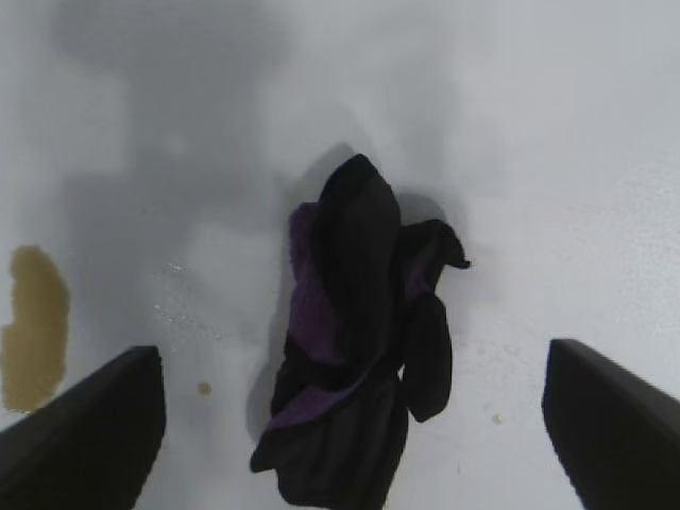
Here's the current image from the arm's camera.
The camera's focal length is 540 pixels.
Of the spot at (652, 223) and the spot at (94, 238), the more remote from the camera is the spot at (94, 238).
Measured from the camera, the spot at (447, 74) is 189mm away.
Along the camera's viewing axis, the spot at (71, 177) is 224mm out.
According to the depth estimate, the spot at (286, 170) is 204mm from the camera.
